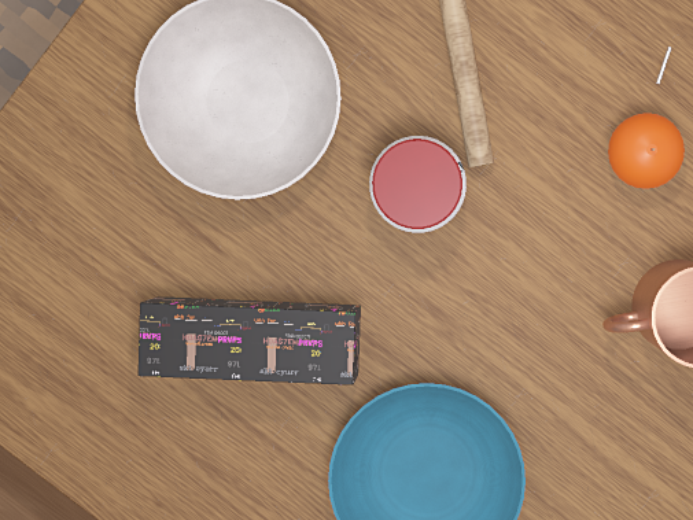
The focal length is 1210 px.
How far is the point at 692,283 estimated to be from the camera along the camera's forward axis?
1152 mm

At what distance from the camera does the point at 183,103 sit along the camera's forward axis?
3.852 ft

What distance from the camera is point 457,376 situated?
3.869 feet

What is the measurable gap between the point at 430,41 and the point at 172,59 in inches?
9.63

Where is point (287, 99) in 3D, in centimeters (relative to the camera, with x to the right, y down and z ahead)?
(-5.6, -15.4, 117.5)

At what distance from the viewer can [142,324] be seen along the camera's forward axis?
1.131m

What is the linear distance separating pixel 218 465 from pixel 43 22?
104.4 cm

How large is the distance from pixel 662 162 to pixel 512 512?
35.9cm

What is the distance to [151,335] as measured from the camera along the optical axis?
1131 millimetres

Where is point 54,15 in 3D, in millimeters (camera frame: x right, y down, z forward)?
(-467, -391, 1990)

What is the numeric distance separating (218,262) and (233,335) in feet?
0.320

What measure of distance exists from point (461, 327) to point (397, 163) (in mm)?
192

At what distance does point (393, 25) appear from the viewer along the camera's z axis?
3.828 ft

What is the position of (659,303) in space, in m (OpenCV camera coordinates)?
(0.303, 0.043, 1.155)

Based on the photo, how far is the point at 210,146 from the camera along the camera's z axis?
1177 mm

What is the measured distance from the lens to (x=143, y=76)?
1134mm

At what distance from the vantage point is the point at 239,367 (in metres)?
1.126
